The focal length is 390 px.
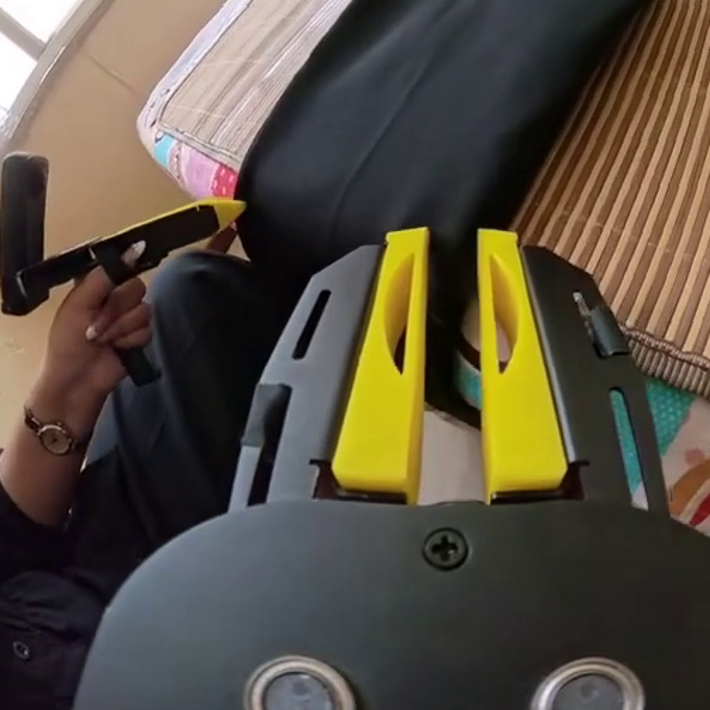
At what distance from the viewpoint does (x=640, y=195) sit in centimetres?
13.7

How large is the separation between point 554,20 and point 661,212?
0.411 feet

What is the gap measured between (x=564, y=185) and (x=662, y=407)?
11.7 centimetres

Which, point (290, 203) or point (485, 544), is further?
point (290, 203)

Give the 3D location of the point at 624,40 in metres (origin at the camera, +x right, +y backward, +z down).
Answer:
(0.157, -0.143, -0.182)

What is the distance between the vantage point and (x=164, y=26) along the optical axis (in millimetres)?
919

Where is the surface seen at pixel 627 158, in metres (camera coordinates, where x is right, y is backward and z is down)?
(0.131, -0.142, -0.090)

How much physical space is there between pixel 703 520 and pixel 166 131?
769 mm

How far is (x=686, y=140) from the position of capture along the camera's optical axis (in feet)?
0.402

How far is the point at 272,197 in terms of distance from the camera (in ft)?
0.905

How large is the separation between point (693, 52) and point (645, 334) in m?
0.174

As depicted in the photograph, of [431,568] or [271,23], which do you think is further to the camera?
[271,23]

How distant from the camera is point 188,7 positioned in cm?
90.9

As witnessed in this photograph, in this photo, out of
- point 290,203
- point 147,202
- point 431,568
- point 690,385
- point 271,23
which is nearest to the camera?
point 431,568

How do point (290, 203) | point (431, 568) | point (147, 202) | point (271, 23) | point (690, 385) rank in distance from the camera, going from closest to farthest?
1. point (431, 568)
2. point (690, 385)
3. point (290, 203)
4. point (271, 23)
5. point (147, 202)

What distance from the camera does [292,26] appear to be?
1.335 ft

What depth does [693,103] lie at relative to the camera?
0.119m

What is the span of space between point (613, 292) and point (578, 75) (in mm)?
120

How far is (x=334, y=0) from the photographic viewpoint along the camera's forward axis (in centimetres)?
36.5

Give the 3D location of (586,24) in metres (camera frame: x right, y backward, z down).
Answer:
(0.119, -0.132, -0.172)

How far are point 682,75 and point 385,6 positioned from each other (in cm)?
24.3

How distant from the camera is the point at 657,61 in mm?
131
